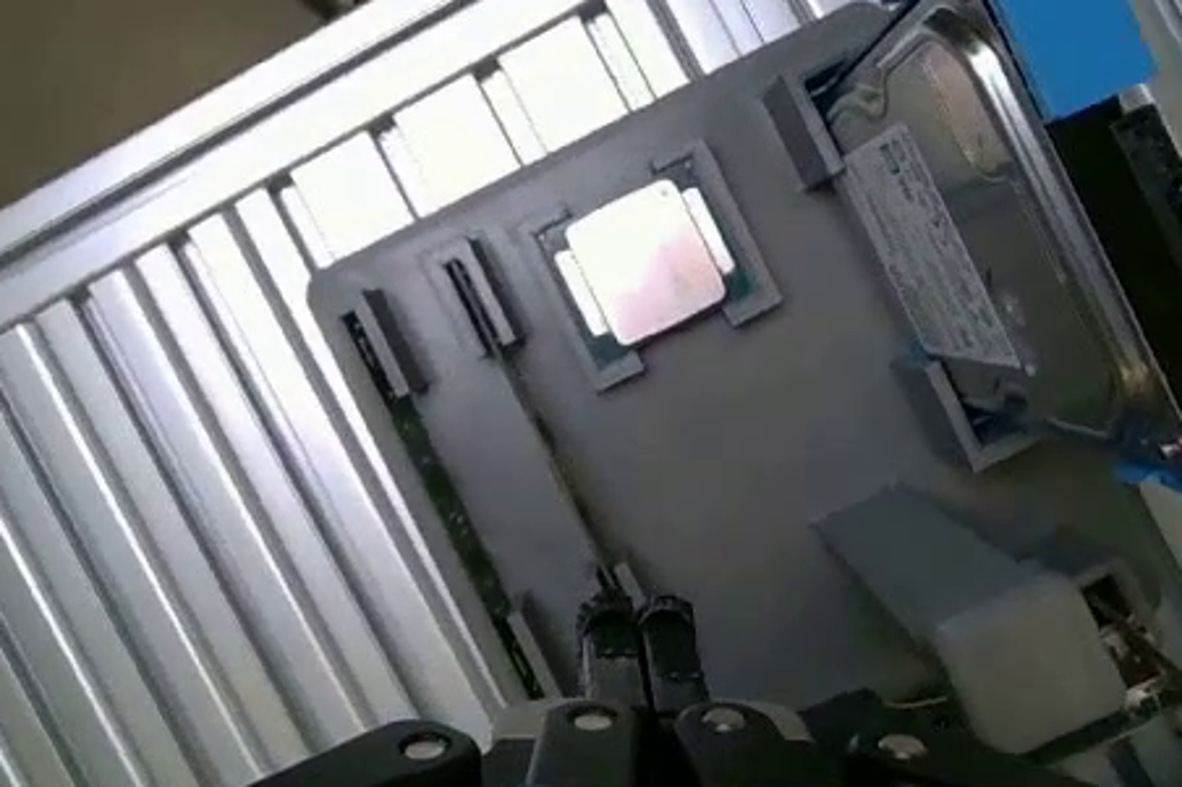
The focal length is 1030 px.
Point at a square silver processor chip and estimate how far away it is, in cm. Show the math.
Position in the image: (644, 262)
Opposite edges: (573, 298), (714, 228)
Size in the image = √((714 - 573)² + (298 - 228)²) = 157 px
Real size ≈ 4.8 cm
Depth = focal length × real size / size in the image = 1030 × 4.8 / 157 = 31.5 cm
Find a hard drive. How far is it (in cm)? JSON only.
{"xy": [1044, 254], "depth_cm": 18.7}
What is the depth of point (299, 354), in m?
0.345
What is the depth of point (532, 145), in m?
0.337
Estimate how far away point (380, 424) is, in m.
0.332
